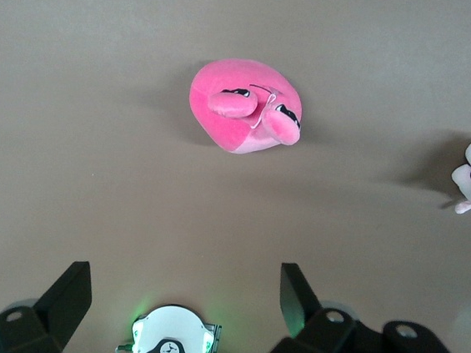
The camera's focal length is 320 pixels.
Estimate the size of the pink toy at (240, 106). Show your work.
Physical size ≈ 17.2 cm
Edge pixels: (190, 106), (301, 106)
Size in the image = 301 - 190 = 111 px
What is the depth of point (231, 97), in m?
0.40
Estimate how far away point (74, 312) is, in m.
0.13
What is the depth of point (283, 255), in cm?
66.0
